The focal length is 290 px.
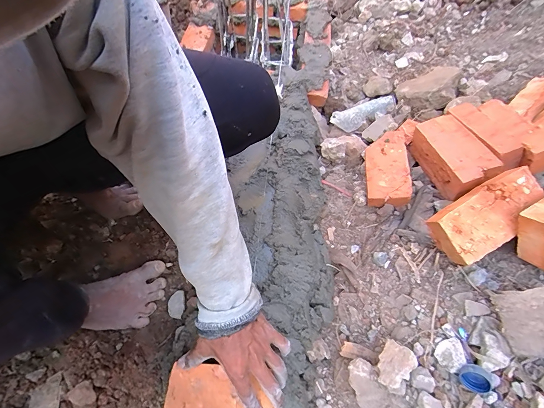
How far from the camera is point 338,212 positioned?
0.601 metres

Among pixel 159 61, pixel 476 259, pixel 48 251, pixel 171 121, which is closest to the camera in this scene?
pixel 159 61

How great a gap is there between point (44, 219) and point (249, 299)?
1.532 ft

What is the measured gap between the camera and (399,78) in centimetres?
77.2

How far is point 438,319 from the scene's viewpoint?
402mm

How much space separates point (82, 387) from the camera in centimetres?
45.0

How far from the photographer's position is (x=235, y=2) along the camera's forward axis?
2.999ft

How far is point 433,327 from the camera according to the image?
15.81 inches

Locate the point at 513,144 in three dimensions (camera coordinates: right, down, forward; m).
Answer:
(0.412, -0.102, 0.492)

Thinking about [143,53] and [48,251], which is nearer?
[143,53]

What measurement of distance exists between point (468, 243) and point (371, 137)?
34.2 centimetres

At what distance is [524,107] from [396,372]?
58.8cm

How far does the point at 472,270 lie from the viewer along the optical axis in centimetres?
43.1

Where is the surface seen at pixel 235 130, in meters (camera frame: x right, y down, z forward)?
(-0.050, -0.100, 0.394)

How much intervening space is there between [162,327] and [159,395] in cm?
10.2

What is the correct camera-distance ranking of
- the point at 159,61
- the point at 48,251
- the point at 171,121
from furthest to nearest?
the point at 48,251 → the point at 171,121 → the point at 159,61

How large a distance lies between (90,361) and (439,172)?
69.4 centimetres

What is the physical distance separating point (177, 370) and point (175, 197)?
0.272 meters

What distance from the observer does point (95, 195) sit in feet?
1.890

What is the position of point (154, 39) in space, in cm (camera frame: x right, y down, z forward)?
(-9.0, -12.5, 22.0)

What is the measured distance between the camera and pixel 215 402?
39.0 centimetres

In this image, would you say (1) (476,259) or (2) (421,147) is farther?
(2) (421,147)
